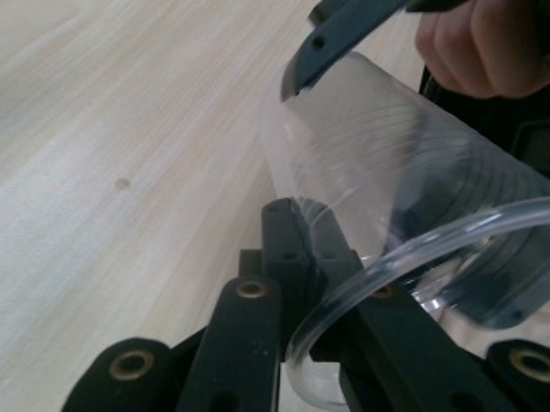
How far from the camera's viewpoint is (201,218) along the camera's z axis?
19.0cm

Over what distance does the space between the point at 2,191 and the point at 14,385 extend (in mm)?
77

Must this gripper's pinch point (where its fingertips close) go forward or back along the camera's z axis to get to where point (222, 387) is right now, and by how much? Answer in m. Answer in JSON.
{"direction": "back", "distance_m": 0.062}

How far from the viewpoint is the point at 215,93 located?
231 mm

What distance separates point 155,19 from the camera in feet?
0.76

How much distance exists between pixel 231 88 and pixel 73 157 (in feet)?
0.36

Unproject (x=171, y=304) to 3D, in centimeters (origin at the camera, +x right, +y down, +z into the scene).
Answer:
(-4.7, 4.4, 16.5)

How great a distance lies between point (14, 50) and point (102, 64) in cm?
4.1

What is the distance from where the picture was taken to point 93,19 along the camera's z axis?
20.8cm

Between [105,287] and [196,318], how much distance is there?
0.04m

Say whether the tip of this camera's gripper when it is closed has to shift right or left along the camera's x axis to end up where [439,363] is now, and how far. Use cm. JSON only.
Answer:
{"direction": "right", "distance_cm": 1.9}

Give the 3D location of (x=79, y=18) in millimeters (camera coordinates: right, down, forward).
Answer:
(-111, -107, 204)

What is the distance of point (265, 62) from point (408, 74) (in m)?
0.17

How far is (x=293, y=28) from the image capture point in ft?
0.99

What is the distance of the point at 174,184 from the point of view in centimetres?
19.0

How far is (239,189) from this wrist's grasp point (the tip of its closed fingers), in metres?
0.10

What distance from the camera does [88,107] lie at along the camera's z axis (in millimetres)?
184

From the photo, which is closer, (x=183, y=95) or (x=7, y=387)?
(x=7, y=387)

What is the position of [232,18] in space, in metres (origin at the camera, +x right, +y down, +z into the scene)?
(-0.031, -0.138, 0.270)

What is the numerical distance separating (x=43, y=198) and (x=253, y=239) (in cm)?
10.2

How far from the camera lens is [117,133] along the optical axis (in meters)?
0.19

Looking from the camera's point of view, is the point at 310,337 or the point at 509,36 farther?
the point at 509,36

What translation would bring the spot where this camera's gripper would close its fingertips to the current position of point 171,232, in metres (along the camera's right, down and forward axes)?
(-0.056, 0.006, 0.066)

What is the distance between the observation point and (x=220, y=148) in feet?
0.71

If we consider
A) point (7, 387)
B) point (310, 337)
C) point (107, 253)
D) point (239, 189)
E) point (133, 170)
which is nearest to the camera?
point (310, 337)

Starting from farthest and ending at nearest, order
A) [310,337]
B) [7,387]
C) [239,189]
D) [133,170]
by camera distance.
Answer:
[239,189]
[133,170]
[7,387]
[310,337]

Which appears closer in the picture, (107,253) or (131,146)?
(107,253)
